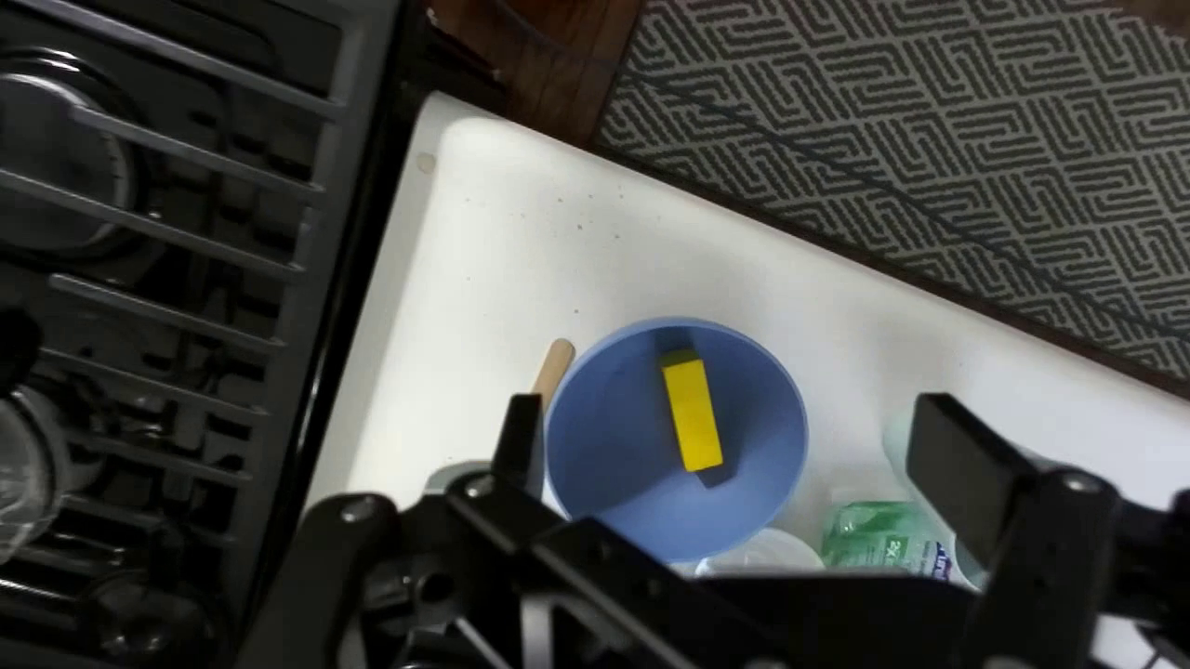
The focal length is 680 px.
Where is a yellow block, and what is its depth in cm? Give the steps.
Position in the image: (692, 410)
Edge pixels: (678, 351), (705, 469)
Size in pixels = √((705 − 678)² + (469 − 351)²) = 121 px
True size ≈ 8.6 cm
Distance = focal length × true size / size in pixels = 680 × 8.6 / 121 = 48.3 cm
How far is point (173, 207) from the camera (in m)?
0.453
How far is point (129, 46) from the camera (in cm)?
42.0
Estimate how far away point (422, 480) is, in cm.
50.9
